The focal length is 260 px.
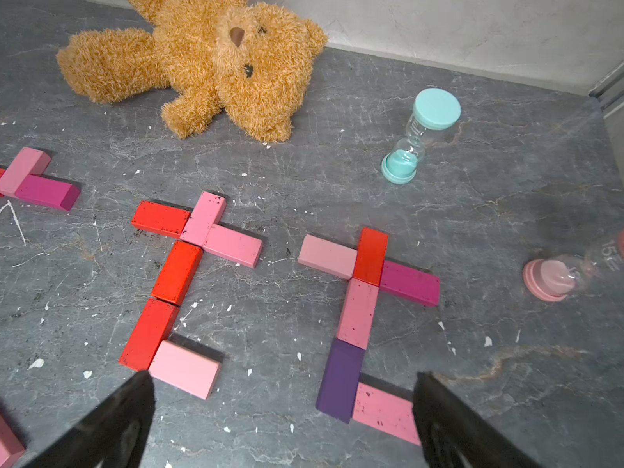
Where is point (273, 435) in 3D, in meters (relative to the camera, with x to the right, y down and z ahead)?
(-0.035, 0.170, 0.235)

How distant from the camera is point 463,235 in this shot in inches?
13.06

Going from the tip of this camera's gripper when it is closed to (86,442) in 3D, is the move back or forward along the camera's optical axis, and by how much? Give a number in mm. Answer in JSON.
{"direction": "back", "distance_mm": 36}

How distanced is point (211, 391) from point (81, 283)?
180 millimetres

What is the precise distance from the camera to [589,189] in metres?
0.375

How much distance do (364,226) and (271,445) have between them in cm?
22.8

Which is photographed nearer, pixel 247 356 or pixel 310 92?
pixel 247 356

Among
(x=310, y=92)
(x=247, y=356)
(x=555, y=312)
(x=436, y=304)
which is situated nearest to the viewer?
(x=247, y=356)

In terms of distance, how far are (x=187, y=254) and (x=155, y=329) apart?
7.5 cm

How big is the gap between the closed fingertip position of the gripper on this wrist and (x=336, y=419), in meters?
0.189

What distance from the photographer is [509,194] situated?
36.0 centimetres

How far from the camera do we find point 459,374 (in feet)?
0.898

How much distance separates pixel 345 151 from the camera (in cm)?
36.1

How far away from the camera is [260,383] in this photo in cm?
24.8

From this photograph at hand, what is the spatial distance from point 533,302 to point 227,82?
0.413 m

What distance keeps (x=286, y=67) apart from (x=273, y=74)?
0.016m

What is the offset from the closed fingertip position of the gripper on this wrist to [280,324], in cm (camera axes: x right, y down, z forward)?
(-2.5, 3.7, 17.6)

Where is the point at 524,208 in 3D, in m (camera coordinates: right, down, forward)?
(0.263, -0.029, 0.354)

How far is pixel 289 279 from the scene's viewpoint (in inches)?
11.36

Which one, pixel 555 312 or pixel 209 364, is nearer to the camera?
pixel 209 364

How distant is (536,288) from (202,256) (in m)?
0.366

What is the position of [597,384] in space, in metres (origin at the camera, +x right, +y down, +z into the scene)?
(0.277, 0.137, 0.285)

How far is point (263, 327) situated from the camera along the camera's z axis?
0.267 meters

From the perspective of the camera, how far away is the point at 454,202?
348 mm

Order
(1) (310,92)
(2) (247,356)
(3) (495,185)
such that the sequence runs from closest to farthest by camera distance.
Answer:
1. (2) (247,356)
2. (3) (495,185)
3. (1) (310,92)

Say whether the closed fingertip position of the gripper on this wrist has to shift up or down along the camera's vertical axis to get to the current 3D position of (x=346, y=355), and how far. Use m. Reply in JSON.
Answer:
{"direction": "down", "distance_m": 0.057}

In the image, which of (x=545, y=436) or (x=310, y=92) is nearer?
(x=545, y=436)
